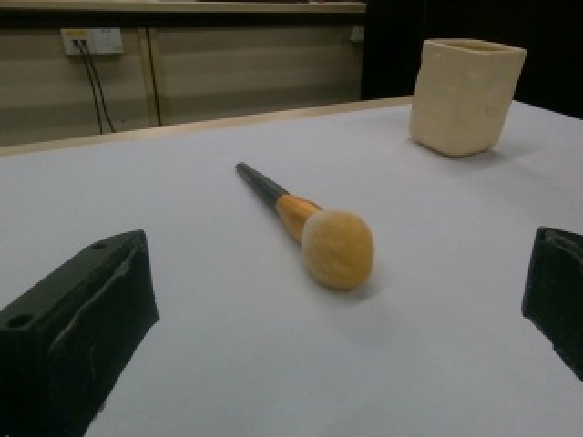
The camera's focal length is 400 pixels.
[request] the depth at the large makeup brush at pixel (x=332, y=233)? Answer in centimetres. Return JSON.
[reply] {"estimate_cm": 22.8}
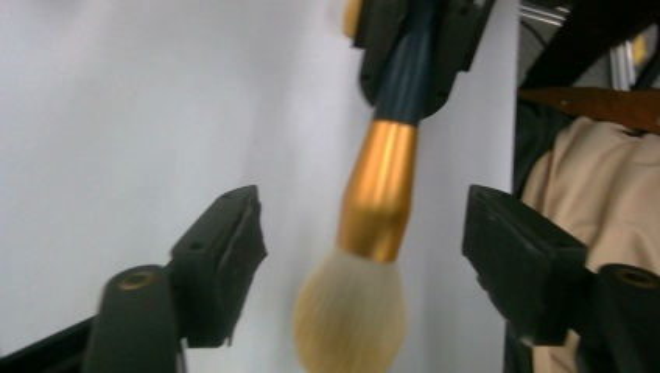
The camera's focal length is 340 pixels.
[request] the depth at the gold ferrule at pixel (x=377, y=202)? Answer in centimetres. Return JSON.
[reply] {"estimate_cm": 10.9}
